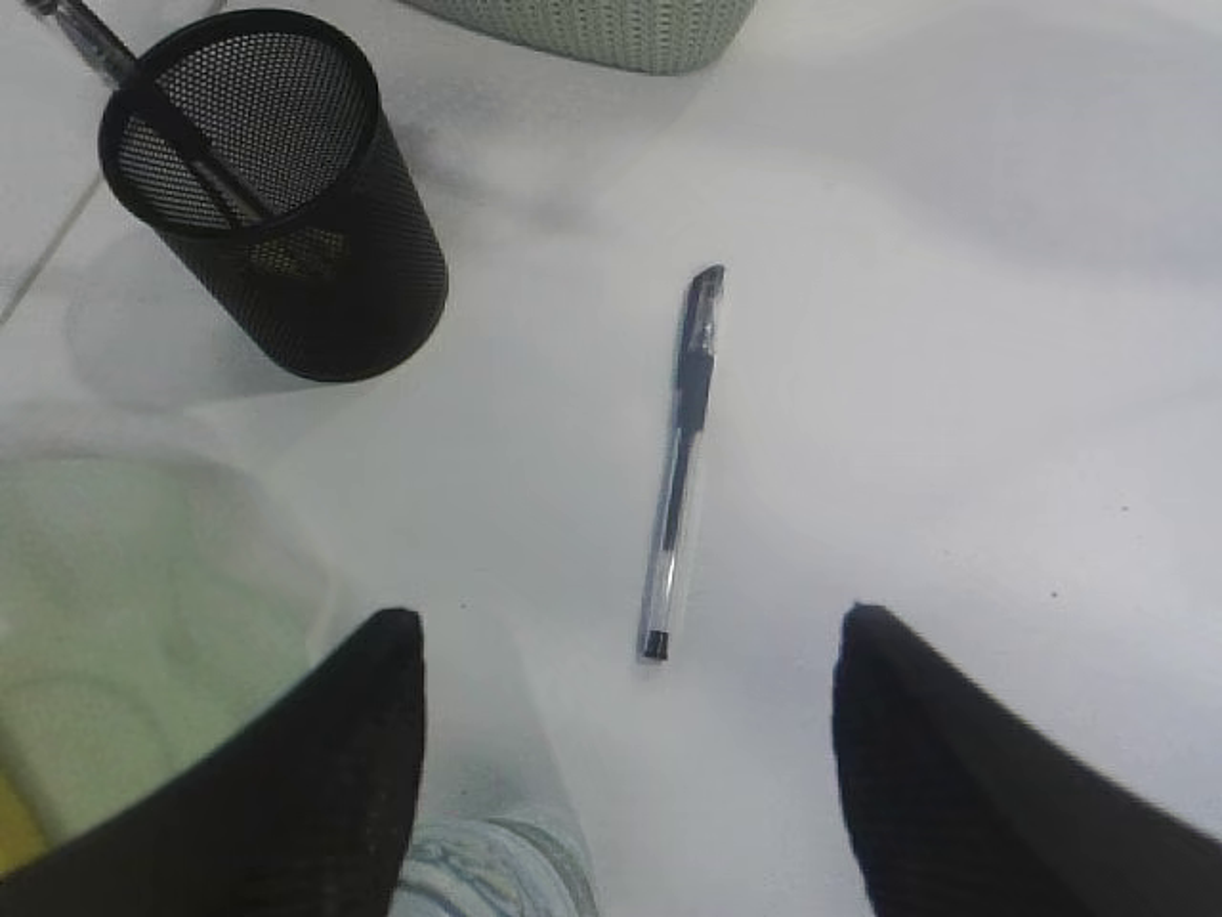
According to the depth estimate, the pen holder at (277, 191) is 350 millimeters from the camera.
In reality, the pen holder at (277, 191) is 80 millimeters wide.
